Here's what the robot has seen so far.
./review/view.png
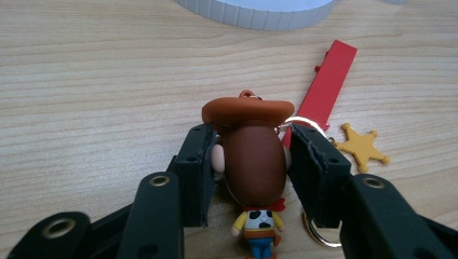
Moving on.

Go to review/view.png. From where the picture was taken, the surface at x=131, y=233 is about 0.048m away.
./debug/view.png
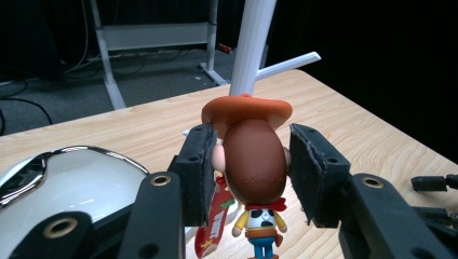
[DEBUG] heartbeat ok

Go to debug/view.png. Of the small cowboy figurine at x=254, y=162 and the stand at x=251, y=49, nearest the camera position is the small cowboy figurine.
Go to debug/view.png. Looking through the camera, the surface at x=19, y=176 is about 0.160m away.
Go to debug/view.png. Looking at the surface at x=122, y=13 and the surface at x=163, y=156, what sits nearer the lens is the surface at x=163, y=156.
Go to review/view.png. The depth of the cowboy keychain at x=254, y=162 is 0.078m.
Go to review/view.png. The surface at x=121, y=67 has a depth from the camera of 0.137m.
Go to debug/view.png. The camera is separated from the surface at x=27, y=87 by 1.512m.
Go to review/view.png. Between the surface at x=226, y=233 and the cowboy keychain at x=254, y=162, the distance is 0.039m.
